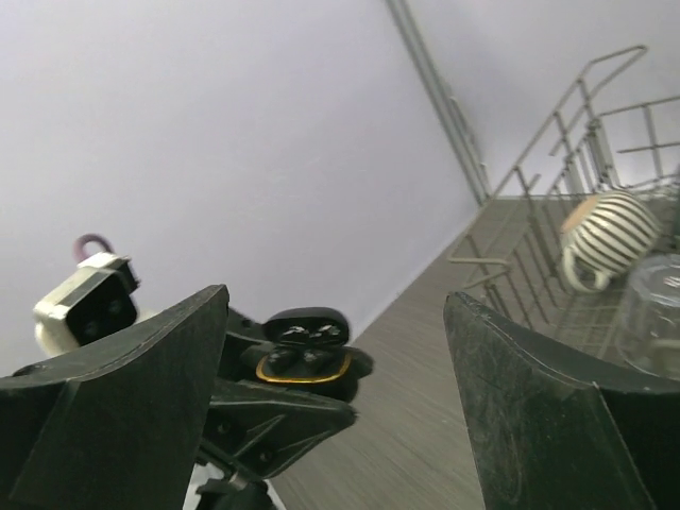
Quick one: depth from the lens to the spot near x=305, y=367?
0.212 m.
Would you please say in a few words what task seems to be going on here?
Possibly loading or unloading a dish rack
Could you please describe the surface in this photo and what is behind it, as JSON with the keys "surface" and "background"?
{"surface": "grey, wood-grain-like surface", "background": "plain pale wall or panel"}
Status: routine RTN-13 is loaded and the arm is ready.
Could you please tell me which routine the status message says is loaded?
Routine RTN-13
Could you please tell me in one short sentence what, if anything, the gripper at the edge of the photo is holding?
The gripper's jaws are open and don't appear to be holding anything.
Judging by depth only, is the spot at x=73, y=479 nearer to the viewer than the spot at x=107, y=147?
Yes.
